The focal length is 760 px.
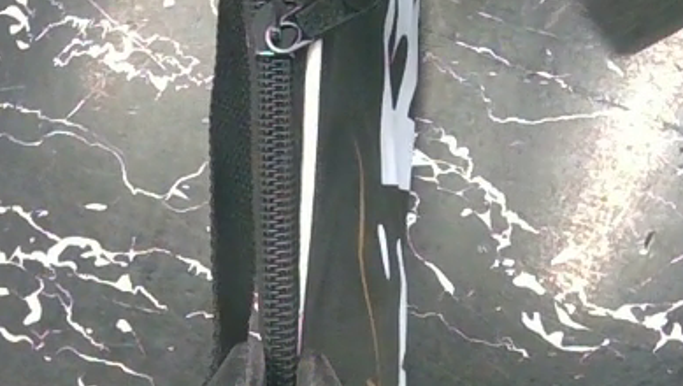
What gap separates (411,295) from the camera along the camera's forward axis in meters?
0.352

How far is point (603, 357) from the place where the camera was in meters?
0.346

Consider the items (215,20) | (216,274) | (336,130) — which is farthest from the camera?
(215,20)

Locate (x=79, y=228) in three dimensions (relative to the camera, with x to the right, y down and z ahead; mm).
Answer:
(-128, 18, 366)

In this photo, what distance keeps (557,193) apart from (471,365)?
8.7 centimetres

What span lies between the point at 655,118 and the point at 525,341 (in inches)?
4.41

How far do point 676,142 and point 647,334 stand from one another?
0.085 m

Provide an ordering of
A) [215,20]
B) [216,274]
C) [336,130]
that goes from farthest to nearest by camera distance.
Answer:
[215,20] > [216,274] > [336,130]

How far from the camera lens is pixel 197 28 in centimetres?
36.0

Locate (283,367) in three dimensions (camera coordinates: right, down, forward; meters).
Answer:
(-0.010, 0.031, 0.132)

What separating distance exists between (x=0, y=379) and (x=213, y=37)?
0.202 m

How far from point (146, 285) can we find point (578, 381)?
207 millimetres

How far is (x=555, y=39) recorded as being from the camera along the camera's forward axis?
0.346m

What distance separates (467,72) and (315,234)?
0.723 feet

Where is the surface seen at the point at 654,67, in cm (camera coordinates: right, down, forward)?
(13.4, -5.3, 34.3)

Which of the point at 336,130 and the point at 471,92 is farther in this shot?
the point at 471,92

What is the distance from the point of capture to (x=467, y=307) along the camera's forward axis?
0.350 metres

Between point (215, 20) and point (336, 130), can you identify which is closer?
point (336, 130)

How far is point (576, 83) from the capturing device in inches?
13.61

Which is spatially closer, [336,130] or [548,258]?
[336,130]

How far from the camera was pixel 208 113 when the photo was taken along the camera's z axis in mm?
359

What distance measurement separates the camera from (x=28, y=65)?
36.7 cm

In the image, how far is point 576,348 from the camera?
34.7cm
